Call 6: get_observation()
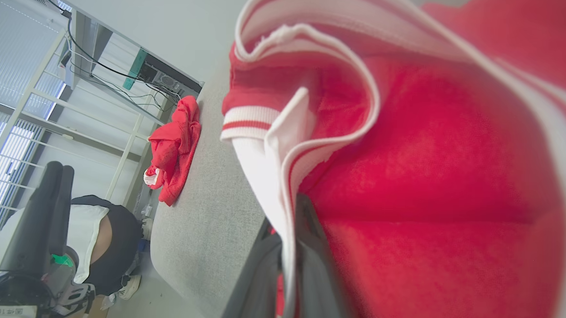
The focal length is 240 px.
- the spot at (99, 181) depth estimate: 1.90 meters
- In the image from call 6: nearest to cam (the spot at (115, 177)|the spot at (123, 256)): the spot at (123, 256)
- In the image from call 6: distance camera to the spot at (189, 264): 0.29 meters
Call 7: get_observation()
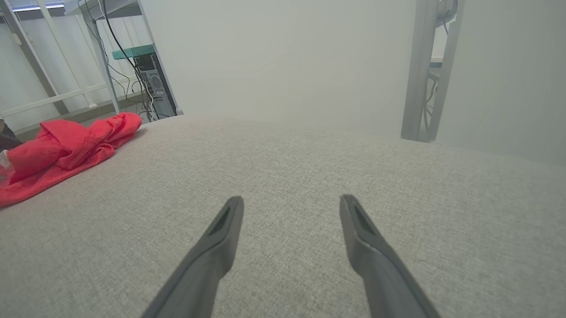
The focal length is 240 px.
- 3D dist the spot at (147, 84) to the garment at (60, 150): 1.26 meters
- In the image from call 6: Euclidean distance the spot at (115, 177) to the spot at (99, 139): 0.33 meters
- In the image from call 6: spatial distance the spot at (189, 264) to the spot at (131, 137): 2.04 meters
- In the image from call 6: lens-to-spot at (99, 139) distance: 1.86 meters
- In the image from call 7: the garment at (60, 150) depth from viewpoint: 0.29 meters
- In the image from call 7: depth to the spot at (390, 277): 0.06 meters
